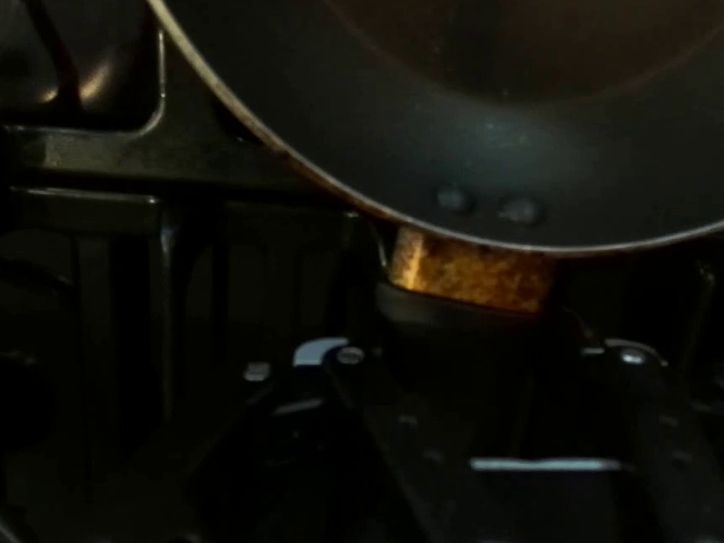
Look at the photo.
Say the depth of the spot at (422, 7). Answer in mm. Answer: 167mm
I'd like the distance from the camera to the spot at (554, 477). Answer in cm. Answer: 9.6cm
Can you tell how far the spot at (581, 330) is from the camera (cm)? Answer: 14.2cm
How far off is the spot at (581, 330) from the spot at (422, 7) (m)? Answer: 0.095m
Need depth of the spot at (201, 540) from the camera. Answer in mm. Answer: 81mm
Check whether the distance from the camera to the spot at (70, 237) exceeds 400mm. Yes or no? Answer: No
